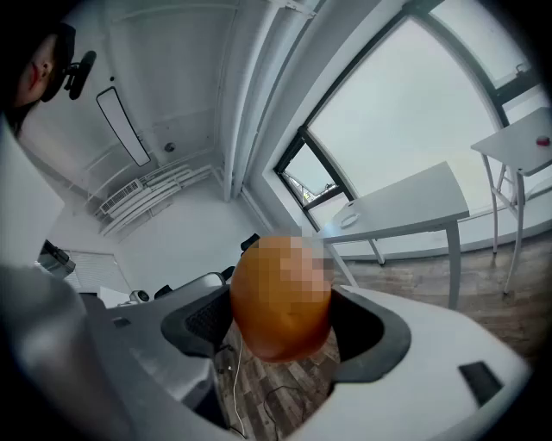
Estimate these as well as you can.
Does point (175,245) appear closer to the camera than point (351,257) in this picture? no
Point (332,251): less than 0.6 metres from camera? no
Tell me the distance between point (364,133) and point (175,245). around 3.45 metres
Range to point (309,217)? around 2.24 metres
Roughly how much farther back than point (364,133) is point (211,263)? around 1.41 metres
